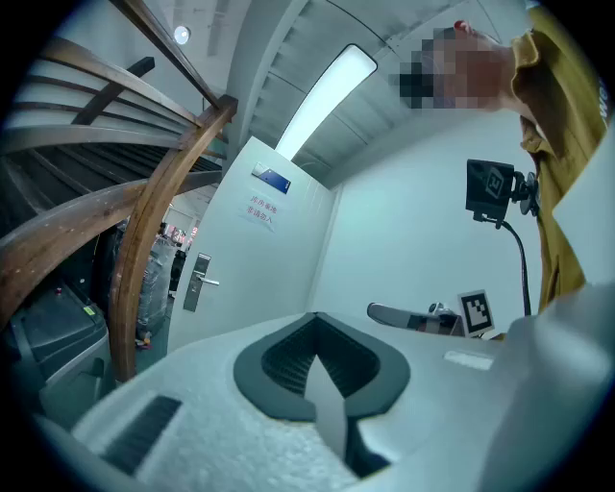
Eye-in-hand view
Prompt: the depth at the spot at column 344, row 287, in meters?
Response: Somewhere near 0.883m.

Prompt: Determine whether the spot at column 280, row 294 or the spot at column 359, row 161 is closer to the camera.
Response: the spot at column 280, row 294

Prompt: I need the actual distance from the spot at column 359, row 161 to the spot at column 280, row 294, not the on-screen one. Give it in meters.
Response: Approximately 1.362m.

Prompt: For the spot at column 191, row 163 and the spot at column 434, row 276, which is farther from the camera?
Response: I'd go with the spot at column 191, row 163.

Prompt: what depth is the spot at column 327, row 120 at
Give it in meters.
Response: Looks like 1.134m.

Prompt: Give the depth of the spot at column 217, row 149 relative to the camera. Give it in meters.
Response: 1.646m from the camera.

